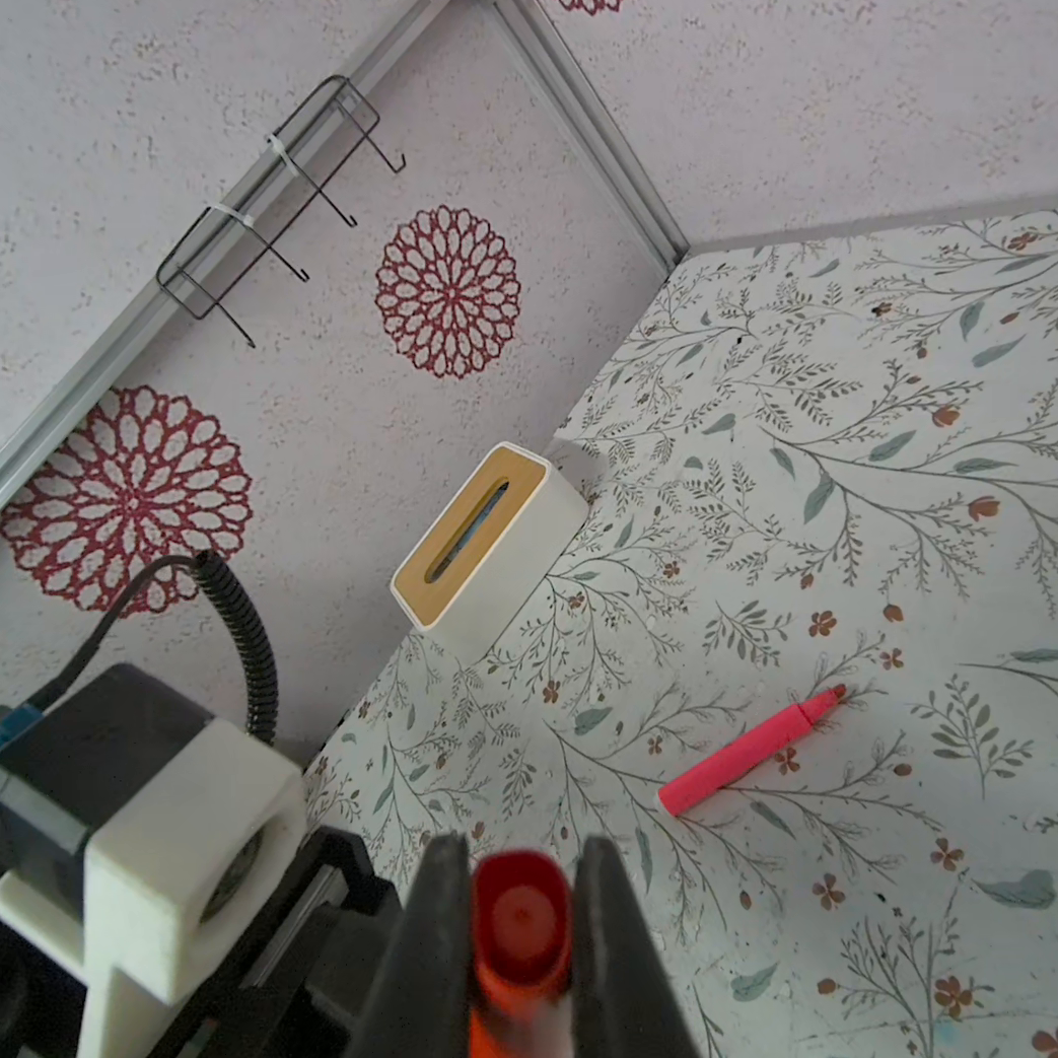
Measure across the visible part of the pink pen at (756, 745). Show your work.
Real size ≈ 11.8 cm
Opposite edges: (662, 806), (844, 689)
Size in the image = √((844 - 662)² + (806 - 689)²) = 216 px
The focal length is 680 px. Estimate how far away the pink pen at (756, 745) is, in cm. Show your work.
Distance = focal length × real size / size in the image = 680 × 11.8 / 216 = 37.1 cm
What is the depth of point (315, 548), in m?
0.731
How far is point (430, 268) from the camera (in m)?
0.733
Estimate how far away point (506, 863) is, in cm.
8.3
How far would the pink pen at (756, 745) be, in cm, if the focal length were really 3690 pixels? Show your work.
Distance = focal length × real size / size in the image = 3690 × 11.8 / 216 = 201.6 cm
